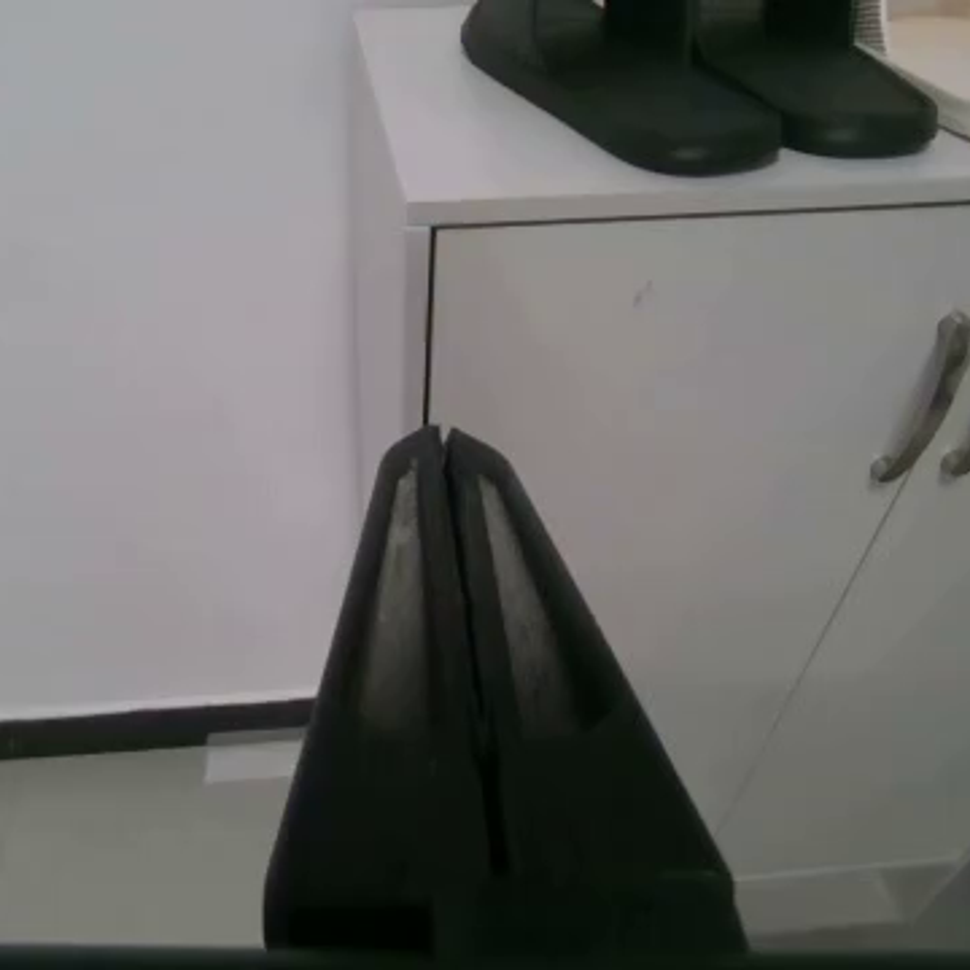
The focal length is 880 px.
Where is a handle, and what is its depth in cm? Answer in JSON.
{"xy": [952, 348], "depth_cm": 40.4}
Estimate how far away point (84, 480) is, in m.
0.784
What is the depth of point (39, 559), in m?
0.839
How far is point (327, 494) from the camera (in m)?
0.820
